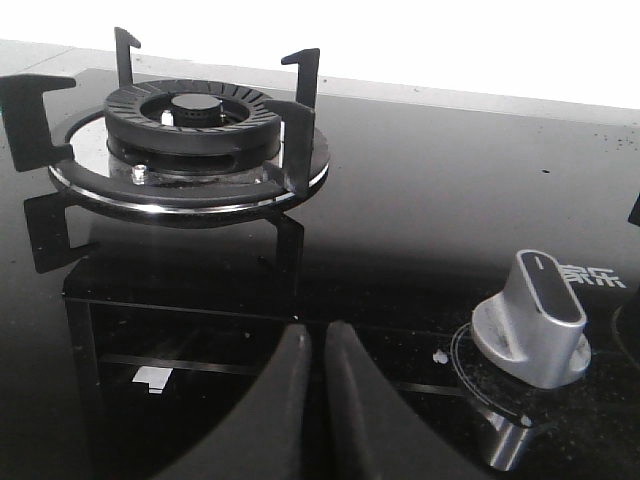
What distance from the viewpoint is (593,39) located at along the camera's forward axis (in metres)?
0.549

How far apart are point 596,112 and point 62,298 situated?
0.549m

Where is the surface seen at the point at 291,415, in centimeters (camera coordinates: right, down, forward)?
(-0.4, 2.9, 7.4)

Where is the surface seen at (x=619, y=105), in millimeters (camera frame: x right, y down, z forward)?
(350, -134, 583)

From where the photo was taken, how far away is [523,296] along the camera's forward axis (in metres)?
0.181

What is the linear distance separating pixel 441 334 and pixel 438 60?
0.444 metres

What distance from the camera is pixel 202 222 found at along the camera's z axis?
0.275m

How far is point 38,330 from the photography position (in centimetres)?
19.8

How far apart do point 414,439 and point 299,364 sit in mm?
31

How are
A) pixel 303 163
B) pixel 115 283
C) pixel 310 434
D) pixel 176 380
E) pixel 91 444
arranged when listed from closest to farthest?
pixel 310 434 < pixel 91 444 < pixel 176 380 < pixel 115 283 < pixel 303 163

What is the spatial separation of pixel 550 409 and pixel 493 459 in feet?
0.114

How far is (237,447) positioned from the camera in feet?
0.214

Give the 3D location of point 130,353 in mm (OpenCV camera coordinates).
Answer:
(-73, 51, 191)

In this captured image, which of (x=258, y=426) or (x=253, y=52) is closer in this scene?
(x=258, y=426)

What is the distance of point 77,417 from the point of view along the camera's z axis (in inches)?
6.48

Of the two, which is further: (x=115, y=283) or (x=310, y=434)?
(x=115, y=283)

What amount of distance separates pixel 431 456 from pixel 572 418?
0.145 metres

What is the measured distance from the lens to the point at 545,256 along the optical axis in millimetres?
196

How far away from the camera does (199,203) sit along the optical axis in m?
0.278

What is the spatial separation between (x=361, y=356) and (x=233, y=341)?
0.119 metres

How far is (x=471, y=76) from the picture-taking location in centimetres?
58.4

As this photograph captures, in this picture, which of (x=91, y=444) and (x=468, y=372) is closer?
(x=91, y=444)

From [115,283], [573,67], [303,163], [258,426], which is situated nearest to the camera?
[258,426]
